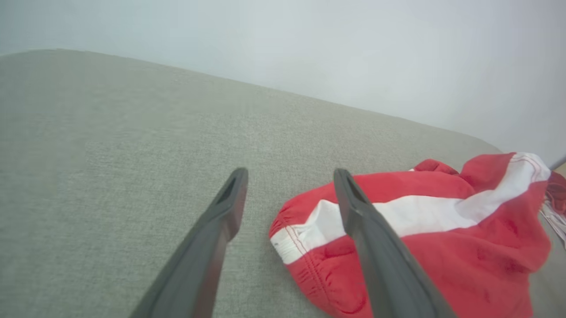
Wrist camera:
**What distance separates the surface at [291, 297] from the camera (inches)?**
Roughly 6.1 inches from the viewpoint.

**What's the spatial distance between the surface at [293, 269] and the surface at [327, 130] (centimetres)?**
Looks like 22.0 centimetres.

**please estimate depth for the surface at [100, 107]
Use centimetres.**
I'd estimate 22.8 centimetres.

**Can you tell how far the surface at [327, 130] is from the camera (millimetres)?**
Looks like 316 millimetres.

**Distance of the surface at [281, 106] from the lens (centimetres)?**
The surface at [281, 106] sits about 33.5 centimetres away.

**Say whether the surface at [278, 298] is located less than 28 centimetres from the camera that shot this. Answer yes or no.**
yes

